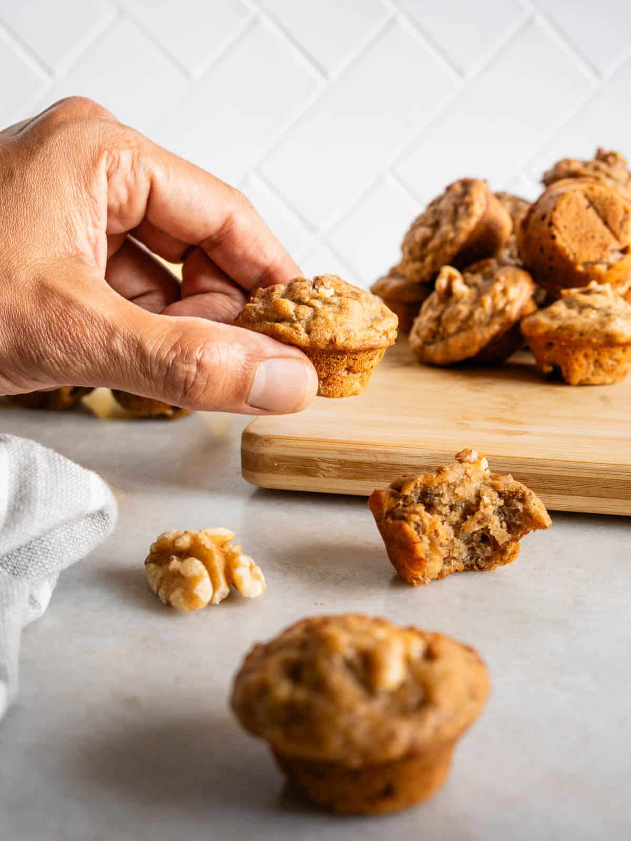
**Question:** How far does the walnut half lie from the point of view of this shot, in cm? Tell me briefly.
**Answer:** 32.1 cm.

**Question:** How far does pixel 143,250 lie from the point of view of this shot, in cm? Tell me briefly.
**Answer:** 45.4 cm.

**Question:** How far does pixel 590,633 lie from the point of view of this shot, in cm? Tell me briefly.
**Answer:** 31.5 cm.

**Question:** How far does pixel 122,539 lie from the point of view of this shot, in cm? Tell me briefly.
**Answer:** 36.0 cm.

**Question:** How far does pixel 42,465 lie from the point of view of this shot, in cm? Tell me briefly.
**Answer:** 33.9 cm.

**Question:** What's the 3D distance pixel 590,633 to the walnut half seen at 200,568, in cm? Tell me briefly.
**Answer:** I'd say 9.1 cm.

